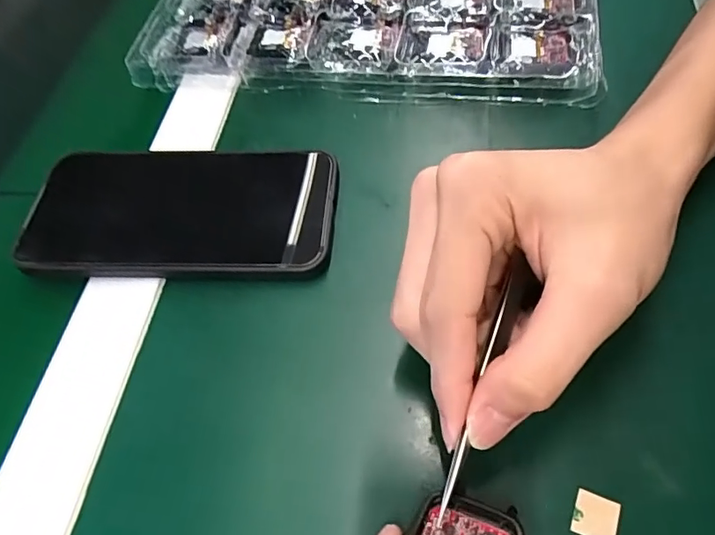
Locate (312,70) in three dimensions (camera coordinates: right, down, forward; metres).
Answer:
(-0.027, -0.119, 0.308)

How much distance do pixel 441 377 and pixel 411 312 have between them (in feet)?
0.081

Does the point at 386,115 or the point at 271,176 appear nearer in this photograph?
the point at 271,176

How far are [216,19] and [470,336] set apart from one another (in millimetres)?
295

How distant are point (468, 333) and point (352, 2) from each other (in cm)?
26.2

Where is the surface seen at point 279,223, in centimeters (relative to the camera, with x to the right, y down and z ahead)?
(-3.9, -2.3, 26.2)

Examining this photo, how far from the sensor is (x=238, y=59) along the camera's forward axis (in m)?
0.321

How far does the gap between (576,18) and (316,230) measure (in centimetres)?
20.3

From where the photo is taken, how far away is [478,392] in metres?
0.171

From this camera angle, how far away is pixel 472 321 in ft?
0.551

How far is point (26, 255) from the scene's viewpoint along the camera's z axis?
263 mm

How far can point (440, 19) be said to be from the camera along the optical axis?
0.318m

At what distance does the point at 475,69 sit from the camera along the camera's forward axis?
0.931 ft

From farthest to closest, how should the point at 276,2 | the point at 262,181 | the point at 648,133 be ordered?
1. the point at 276,2
2. the point at 262,181
3. the point at 648,133

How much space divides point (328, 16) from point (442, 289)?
237mm

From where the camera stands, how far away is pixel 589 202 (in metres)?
0.174

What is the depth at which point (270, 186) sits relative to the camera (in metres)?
0.275

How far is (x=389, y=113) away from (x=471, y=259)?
0.176 meters

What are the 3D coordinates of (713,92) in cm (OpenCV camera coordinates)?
(15.3, -7.5, 21.1)

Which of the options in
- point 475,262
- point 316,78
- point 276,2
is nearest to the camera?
point 475,262

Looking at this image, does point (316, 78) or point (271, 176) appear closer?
point (271, 176)

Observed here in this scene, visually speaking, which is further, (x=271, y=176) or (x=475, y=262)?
(x=271, y=176)

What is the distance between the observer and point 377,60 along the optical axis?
0.302m
